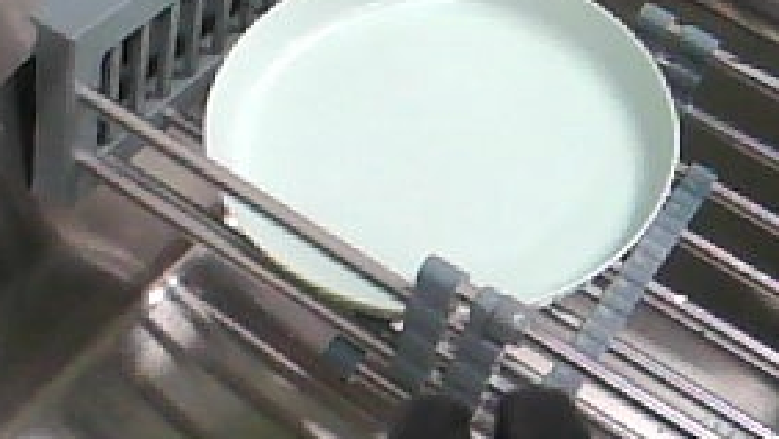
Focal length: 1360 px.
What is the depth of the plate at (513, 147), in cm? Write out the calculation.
Physical span ≈ 17.8 cm
Endpoints: (276, 5), (646, 227)
Span in pixels = √((646 - 276)² + (227 - 5)²) = 431 px
Distance = focal length · physical span / span in pixels = 1360 · 17.8 / 431 = 56.2 cm
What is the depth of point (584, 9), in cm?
57.8
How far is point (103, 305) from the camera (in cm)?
58.3
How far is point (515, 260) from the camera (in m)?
0.514
